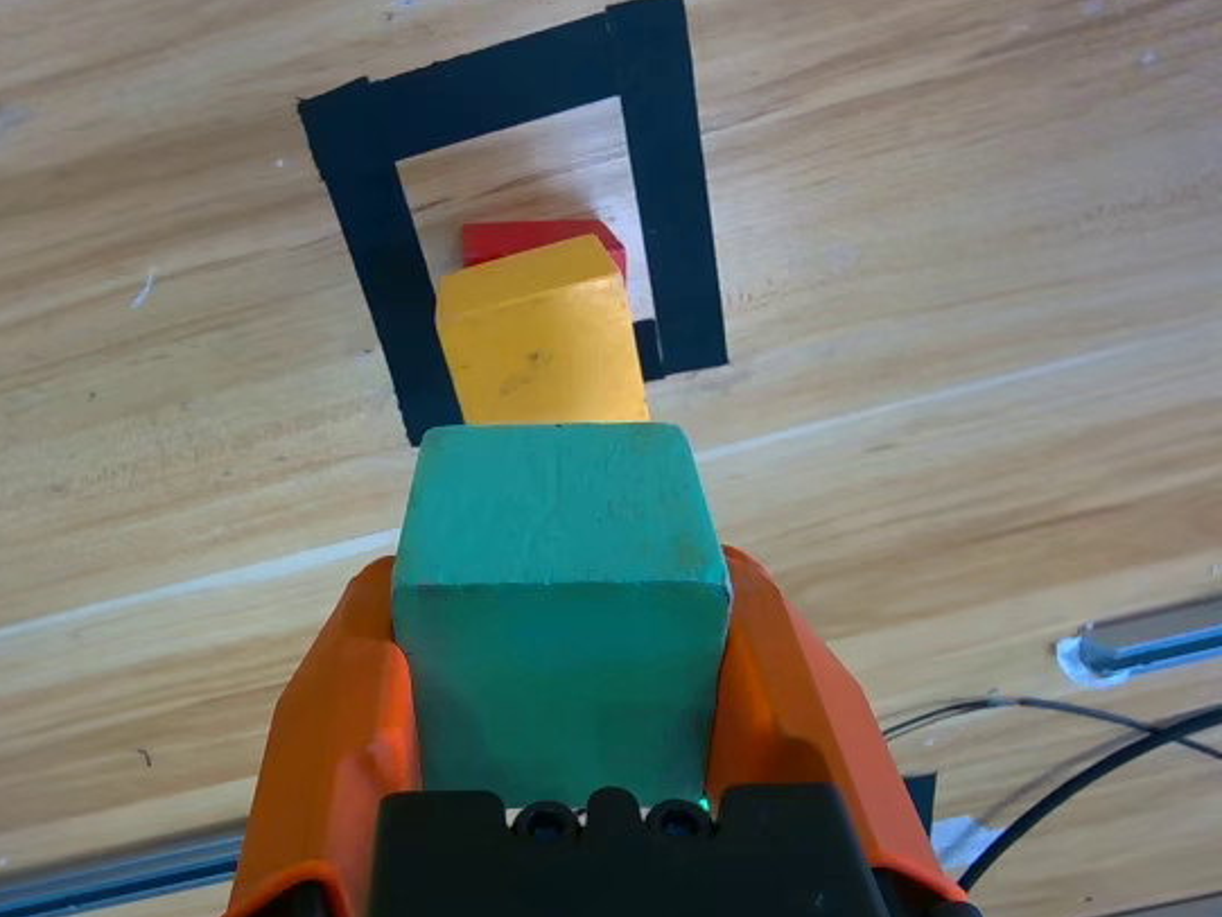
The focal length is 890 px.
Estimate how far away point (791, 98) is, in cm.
23.7
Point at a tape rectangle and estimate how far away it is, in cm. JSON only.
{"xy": [662, 168], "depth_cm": 24.4}
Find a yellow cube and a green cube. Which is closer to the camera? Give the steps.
Yellow cube: at (540, 337), depth ~ 18.5 cm
Green cube: at (556, 606), depth ~ 10.7 cm
Depths: 10.7 < 18.5
Closer to the camera: green cube
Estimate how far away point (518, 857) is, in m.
0.073
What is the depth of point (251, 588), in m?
0.306
